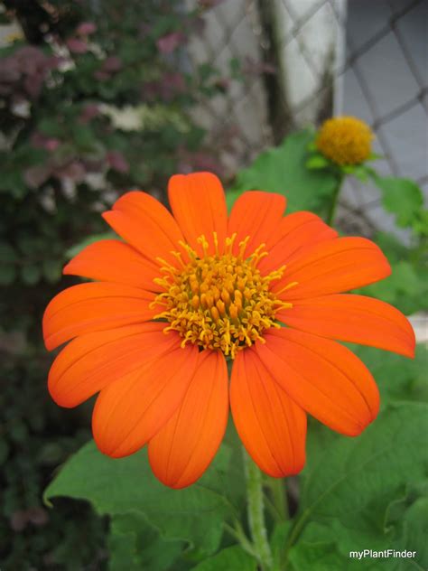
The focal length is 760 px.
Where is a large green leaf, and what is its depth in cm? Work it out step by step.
Position in the image: (151, 494)
Edges: (59, 472), (230, 514)
Size in the image = √((230 - 59)² + (514 - 472)²) = 176 px
Real size ≈ 4.2 cm
Distance from the camera = focal length × real size / size in the image = 760 × 4.2 / 176 = 18.1 cm
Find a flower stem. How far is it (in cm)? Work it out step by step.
Position in the image: (335, 201)
Edges: (329, 225), (341, 173)
Size in the image = √((341 - 329)² + (225 - 173)²) = 53 px
Real size ≈ 1.8 cm
Distance from the camera = focal length × real size / size in the image = 760 × 1.8 / 53 = 25.8 cm
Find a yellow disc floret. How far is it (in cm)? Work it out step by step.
Position in the image: (218, 297)
Edges: (159, 294), (289, 304)
Size in the image = √((289 - 159)² + (304 - 294)²) = 130 px
Real size ≈ 3.0 cm
Distance from the camera = focal length × real size / size in the image = 760 × 3.0 / 130 = 17.5 cm
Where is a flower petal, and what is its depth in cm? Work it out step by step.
Position in the image: (194, 426)
Edges: (169, 484), (223, 356)
Size in the image = √((223 - 169)² + (484 - 356)²) = 139 px
Real size ≈ 2.7 cm
Distance from the camera = focal length × real size / size in the image = 760 × 2.7 / 139 = 14.8 cm
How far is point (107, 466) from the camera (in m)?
0.187
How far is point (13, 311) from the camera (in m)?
0.310
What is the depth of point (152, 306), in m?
0.169
